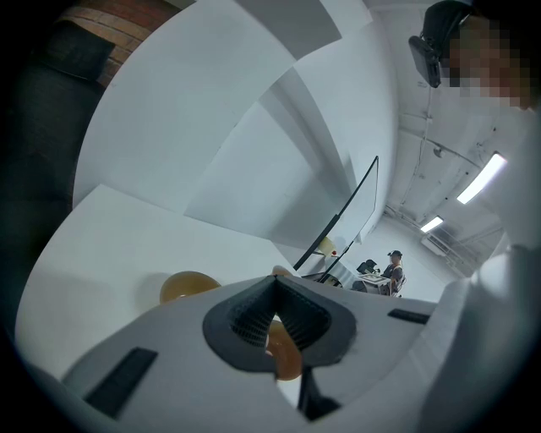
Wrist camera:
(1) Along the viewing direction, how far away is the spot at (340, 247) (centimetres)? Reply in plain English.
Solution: The camera sees the spot at (340, 247) at a depth of 131.1 cm.
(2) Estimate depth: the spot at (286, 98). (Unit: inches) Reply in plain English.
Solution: The distance between the lens and the spot at (286, 98) is 20.4 in.
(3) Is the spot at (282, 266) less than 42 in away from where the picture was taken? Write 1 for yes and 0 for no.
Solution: 1
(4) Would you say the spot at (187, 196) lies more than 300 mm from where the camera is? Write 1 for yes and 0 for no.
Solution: 1
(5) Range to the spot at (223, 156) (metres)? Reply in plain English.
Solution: The spot at (223, 156) lies at roughly 0.532 m from the camera.
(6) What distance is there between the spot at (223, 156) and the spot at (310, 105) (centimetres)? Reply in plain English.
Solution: The spot at (223, 156) and the spot at (310, 105) are 48.6 cm apart.
